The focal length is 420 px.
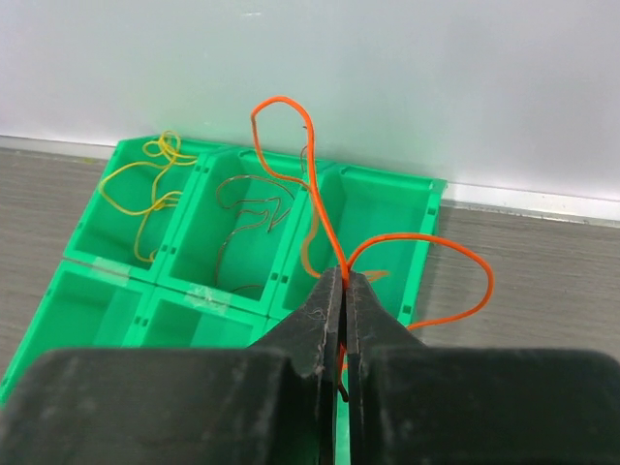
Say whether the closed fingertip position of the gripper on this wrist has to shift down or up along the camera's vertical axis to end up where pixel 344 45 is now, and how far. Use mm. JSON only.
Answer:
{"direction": "up", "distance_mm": 157}

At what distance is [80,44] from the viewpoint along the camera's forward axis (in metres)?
0.406

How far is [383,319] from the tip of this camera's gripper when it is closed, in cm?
5.2

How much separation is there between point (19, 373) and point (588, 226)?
581 millimetres

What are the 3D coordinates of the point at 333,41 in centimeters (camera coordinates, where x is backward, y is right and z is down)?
(-30.9, 1.8, -14.2)

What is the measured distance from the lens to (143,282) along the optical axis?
1.392 feet

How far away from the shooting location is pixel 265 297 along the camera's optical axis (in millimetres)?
379

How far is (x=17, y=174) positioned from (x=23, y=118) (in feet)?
0.282

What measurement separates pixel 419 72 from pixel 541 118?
0.107 metres

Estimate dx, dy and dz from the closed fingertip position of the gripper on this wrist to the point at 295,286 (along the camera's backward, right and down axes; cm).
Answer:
(-24.2, -2.4, 3.2)

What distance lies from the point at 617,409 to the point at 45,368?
1.78 inches

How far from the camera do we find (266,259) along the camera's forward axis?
478 mm

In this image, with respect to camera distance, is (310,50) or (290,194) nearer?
(310,50)

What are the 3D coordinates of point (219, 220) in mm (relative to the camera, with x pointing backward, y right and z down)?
(-475, -99, -13)

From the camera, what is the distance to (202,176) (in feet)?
1.463

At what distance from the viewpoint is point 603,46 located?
24.4cm

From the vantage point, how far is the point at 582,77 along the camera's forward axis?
27.1cm

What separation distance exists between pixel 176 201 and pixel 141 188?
0.136 ft

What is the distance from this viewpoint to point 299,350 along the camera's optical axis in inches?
3.15

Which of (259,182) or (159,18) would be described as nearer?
(159,18)

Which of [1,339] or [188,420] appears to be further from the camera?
[1,339]

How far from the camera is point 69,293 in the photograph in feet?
1.522

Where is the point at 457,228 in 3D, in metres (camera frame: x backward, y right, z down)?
(-0.430, 0.157, -0.005)

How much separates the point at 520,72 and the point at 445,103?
66 mm

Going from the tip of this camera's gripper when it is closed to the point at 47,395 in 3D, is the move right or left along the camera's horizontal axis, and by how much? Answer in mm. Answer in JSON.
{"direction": "left", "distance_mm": 32}

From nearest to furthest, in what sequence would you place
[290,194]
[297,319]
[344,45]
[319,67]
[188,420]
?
1. [188,420]
2. [297,319]
3. [344,45]
4. [319,67]
5. [290,194]

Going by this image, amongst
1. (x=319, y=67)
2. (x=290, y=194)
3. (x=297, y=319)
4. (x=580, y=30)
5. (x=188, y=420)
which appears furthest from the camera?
(x=290, y=194)
